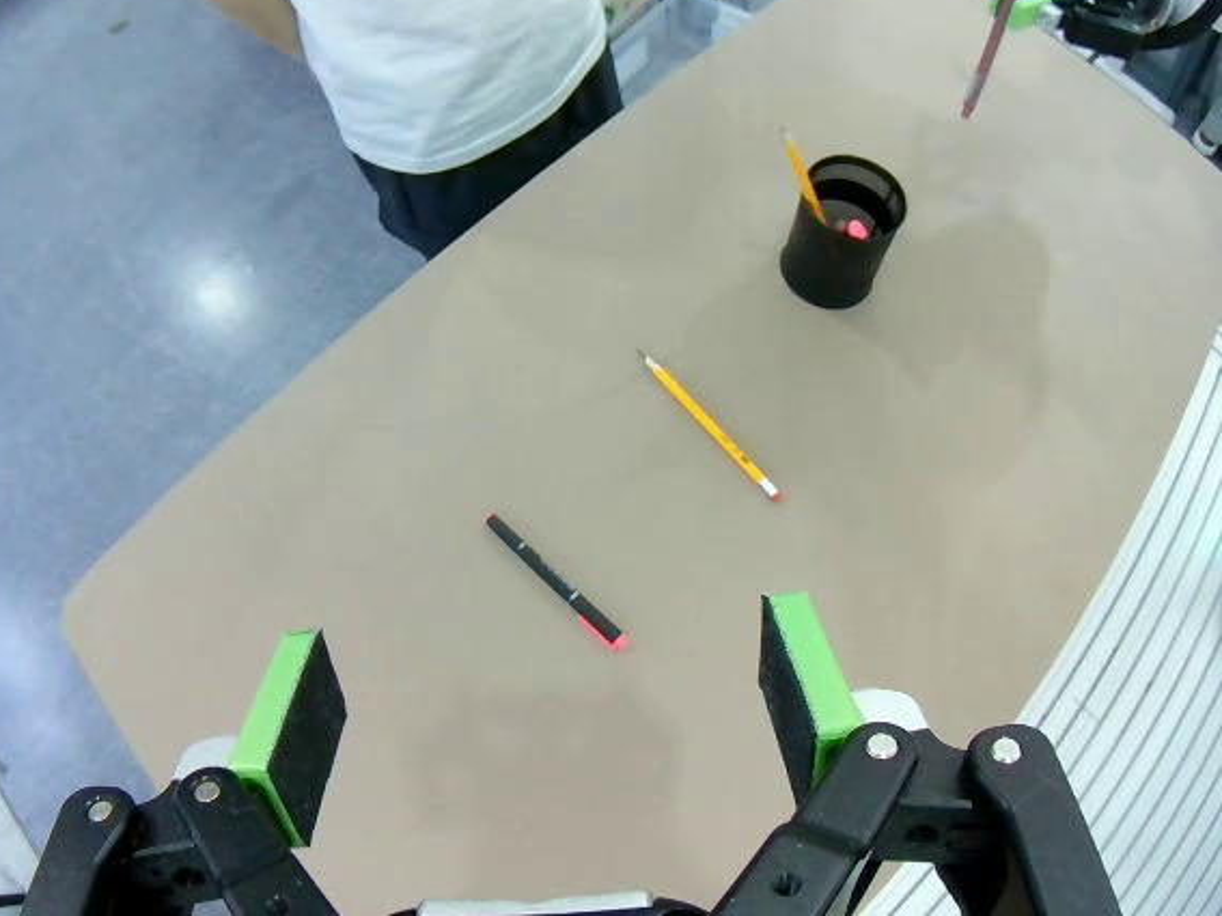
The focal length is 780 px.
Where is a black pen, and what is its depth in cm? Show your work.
Pixel: (554, 580)
Edges: (491, 515), (621, 645)
Apparent span = √((621 − 491)² + (645 − 515)²) = 184 px
True span ≈ 13.2 cm
Depth = focal length × true span / apparent span = 780 × 13.2 / 184 = 56.0 cm
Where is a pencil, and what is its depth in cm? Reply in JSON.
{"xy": [710, 427], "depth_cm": 58.2}
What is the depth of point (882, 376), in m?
0.589
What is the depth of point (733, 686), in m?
0.510
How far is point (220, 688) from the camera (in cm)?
53.9
